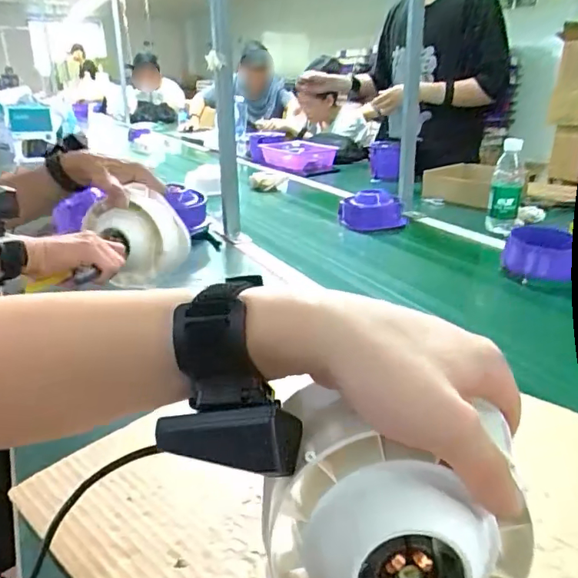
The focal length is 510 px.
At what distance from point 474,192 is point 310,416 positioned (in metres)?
1.210

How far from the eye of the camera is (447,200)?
1.360 meters

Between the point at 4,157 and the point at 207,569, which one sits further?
the point at 4,157

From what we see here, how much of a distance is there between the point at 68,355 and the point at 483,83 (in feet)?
5.520

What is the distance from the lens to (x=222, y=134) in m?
1.073

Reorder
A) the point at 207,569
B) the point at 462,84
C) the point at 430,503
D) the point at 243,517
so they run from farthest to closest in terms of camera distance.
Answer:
the point at 462,84 → the point at 243,517 → the point at 207,569 → the point at 430,503

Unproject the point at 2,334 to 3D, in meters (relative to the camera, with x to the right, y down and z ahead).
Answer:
(-0.154, 0.025, 0.274)

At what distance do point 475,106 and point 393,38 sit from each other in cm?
36.6

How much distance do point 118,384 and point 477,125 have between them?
1.717m

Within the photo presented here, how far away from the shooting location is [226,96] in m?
1.000

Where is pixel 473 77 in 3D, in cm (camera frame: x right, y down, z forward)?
(58.0, -66.5, 159.5)

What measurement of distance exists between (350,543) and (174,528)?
175 millimetres

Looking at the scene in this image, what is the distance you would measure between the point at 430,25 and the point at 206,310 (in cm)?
165.5

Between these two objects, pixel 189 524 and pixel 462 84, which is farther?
pixel 462 84

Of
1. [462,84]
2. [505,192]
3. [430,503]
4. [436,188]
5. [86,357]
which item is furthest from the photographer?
[462,84]

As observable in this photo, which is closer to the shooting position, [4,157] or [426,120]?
[426,120]

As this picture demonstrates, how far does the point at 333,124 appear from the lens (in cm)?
240.9

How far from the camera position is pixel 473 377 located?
247 millimetres

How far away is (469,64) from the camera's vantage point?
1.574 meters

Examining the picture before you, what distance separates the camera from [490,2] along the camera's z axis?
1.433 m

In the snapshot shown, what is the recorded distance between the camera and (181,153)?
2512mm

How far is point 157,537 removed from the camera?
34.8 centimetres

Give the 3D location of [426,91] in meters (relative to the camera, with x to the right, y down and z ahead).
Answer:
(0.430, -0.620, 1.592)
